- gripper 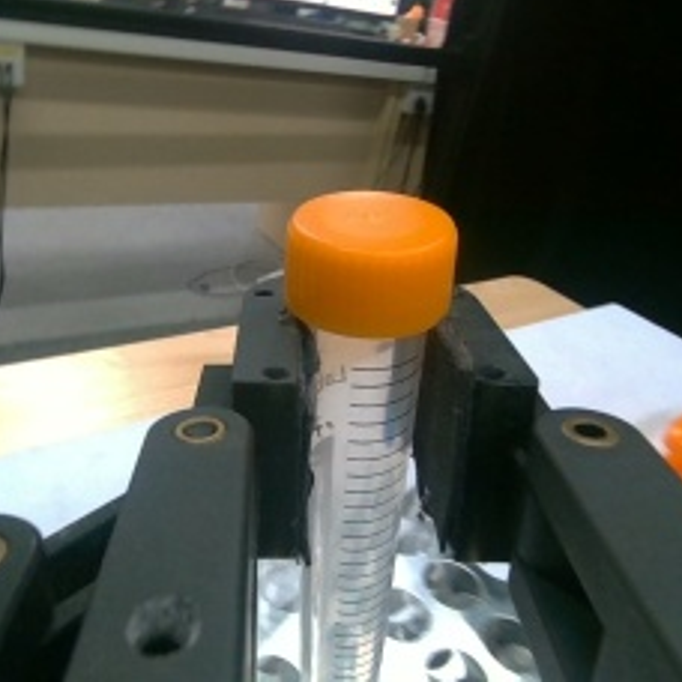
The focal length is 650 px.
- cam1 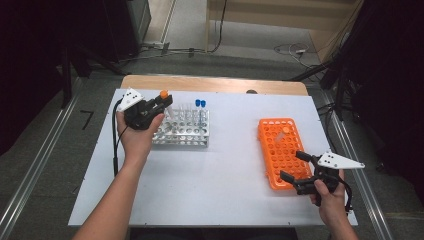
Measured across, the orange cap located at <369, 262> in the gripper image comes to 24 mm.
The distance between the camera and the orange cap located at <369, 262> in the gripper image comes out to 85 mm.
